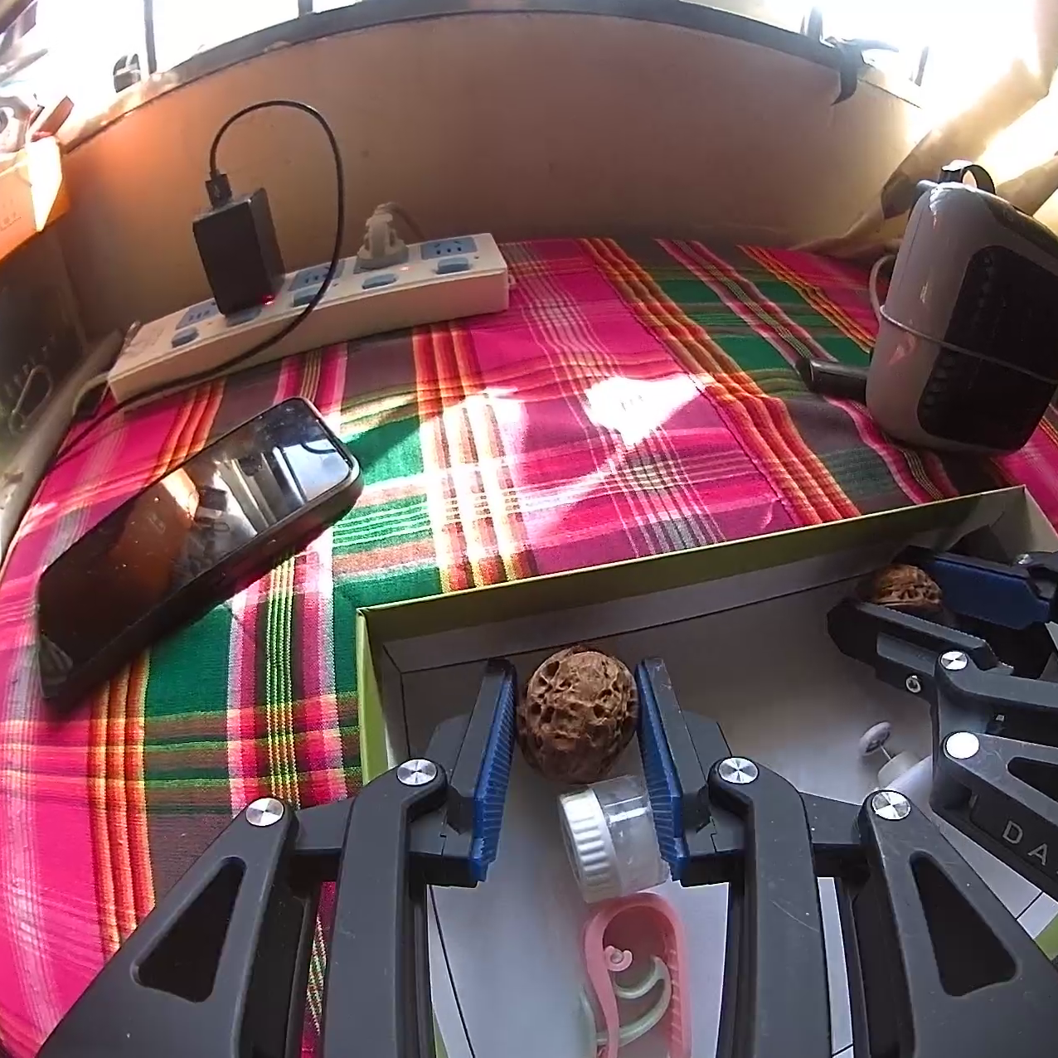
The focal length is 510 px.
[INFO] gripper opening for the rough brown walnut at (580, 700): 2.5 centimetres.
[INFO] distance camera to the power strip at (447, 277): 23.9 centimetres.
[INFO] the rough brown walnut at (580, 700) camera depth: 10.1 centimetres.
